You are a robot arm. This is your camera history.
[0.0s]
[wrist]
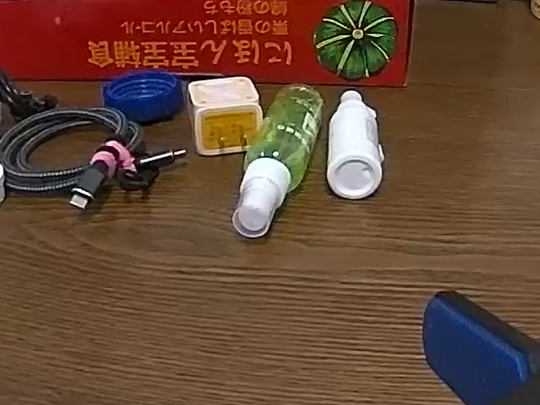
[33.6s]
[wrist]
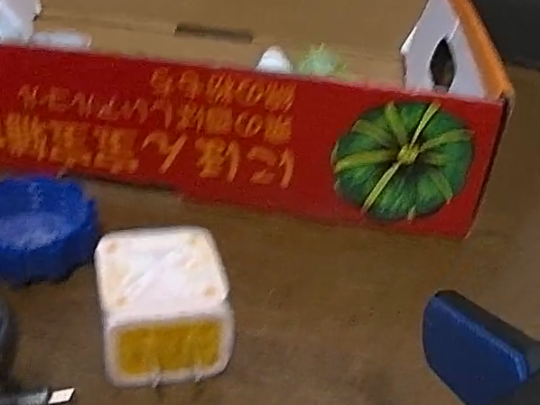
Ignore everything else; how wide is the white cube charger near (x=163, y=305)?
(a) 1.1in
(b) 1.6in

b

